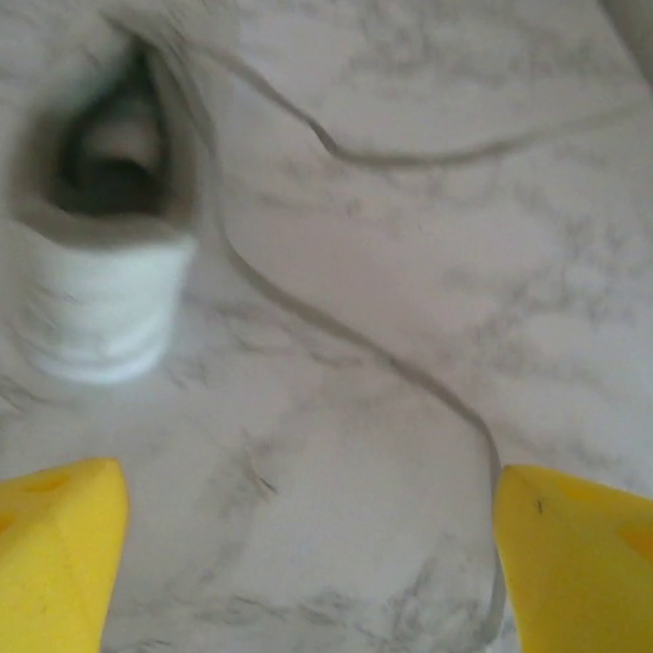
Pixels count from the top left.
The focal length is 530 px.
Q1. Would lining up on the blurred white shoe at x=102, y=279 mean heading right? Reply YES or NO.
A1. NO

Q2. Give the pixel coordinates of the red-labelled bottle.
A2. I don't see the red-labelled bottle anywhere in the frame.

